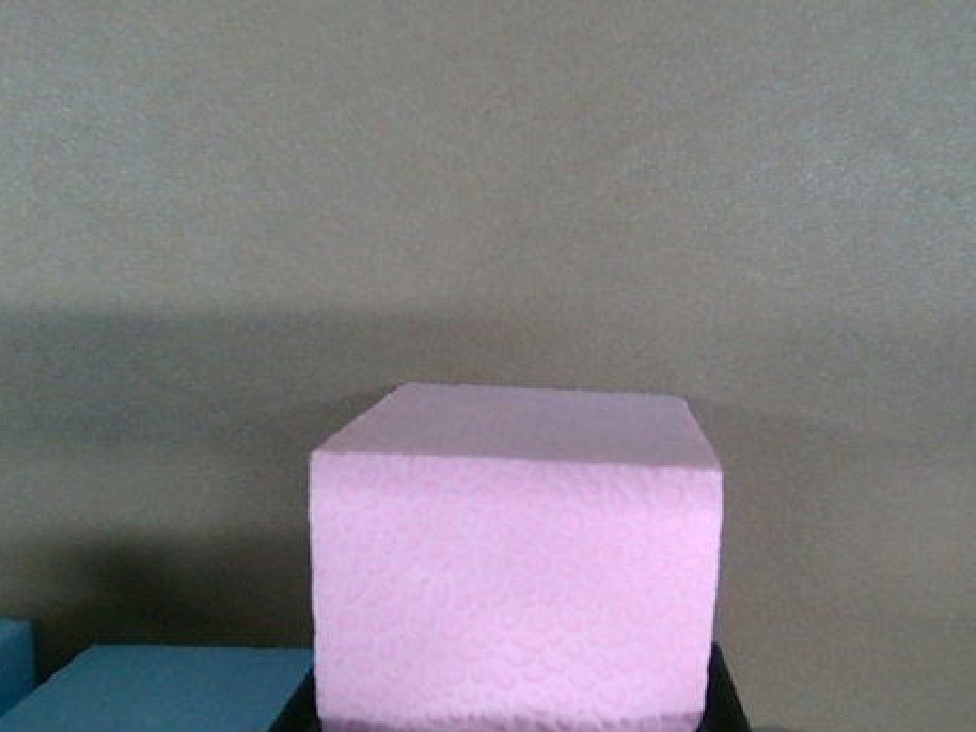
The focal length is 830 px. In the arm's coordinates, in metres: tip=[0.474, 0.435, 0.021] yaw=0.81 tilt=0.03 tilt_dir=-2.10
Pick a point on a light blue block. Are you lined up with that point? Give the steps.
Light blue block: pixel (146, 707)
Going straight down, the gripper lands at: (520, 679)
Offset right in the picture ≈ -0.074 m
Offset up in the picture ≈ -0.005 m
Picture right, in the arm's axes = (cos(yaw), sin(yaw)) = (cos(0.81), sin(0.81)) = (0.689, 0.724)
Picture up, in the arm's axes = (-sin(yaw), cos(yaw)) = (-0.724, 0.689)
Move = offset right × picture right + offset up × picture up = -0.074 × (0.689, 0.724) + (-0.005) × (-0.724, 0.689) = (-0.047, -0.057) m
New position = tip + move = (0.474, 0.435) + (-0.047, -0.057) = (0.427, 0.378) m
Distance to move = √((-0.047)² + (-0.057)²) = 0.074 m
Lined up (within 0.02 m)? 0.074 ≥ 0.02, so no
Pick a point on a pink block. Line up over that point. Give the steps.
Pink block: pixel (517, 547)
Going straight down, the gripper lands at: (520, 679)
Offset right in the picture ≈ 0.004 m
Offset up in the picture ≈ 0.041 m
Picture right, in the arm's axes = (cos(yaw), sin(yaw)) = (cos(0.81), sin(0.81)) = (0.689, 0.724)
Picture up, in the arm's axes = (-sin(yaw), cos(yaw)) = (-0.724, 0.689)
Move = offset right × picture right + offset up × picture up = 0.004 × (0.689, 0.724) + 0.041 × (-0.724, 0.689) = (-0.027, 0.031) m
New position = tip + move = (0.474, 0.435) + (-0.027, 0.031) = (0.447, 0.466) m
Distance to move = √((-0.027)² + 0.031²) = 0.041 m
Already lined up (within 0.02 m)? 0.041 ≥ 0.02, so no
